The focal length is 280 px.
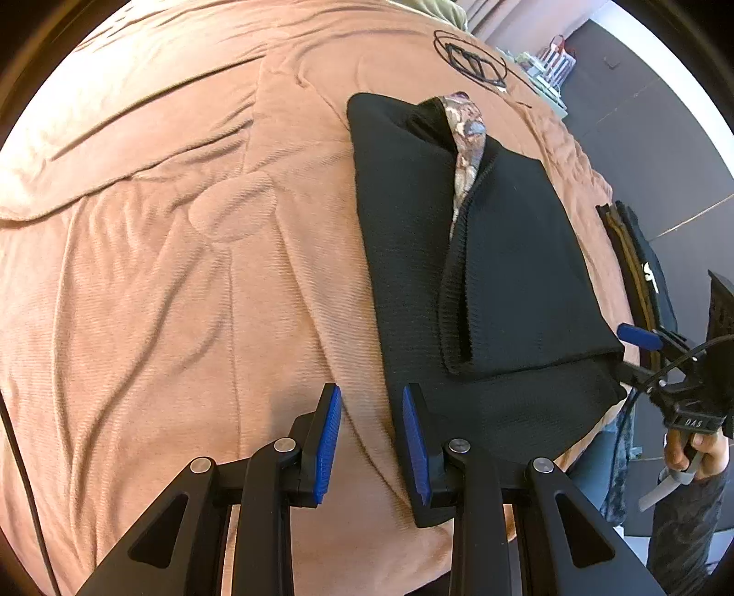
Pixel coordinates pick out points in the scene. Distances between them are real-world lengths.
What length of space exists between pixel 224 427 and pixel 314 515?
62mm

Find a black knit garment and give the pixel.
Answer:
[496, 284]

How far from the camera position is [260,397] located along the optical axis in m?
0.121

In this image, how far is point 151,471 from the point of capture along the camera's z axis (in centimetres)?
8.9

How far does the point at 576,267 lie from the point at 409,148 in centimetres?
21.8

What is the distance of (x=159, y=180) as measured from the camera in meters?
0.124

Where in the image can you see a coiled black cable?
[468, 60]

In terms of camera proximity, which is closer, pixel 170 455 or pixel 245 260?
pixel 170 455

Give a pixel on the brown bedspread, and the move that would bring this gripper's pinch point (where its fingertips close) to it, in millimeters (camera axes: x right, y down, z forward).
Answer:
(184, 275), offset (-94, -56, -9)

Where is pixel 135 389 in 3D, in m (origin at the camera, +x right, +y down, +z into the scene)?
(-0.110, 0.034, 0.097)

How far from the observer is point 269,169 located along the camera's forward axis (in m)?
0.154

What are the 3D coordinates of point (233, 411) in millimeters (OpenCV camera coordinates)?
(-62, 43, 115)

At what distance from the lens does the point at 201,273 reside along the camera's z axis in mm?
125

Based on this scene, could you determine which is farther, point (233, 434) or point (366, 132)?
point (366, 132)

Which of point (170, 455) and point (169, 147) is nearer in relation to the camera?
point (170, 455)

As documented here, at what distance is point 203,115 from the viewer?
0.488 feet

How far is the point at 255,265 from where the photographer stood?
0.138 metres

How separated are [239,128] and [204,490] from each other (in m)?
0.217

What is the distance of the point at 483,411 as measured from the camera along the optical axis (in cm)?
14.3

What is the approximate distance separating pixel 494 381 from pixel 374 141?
0.580ft
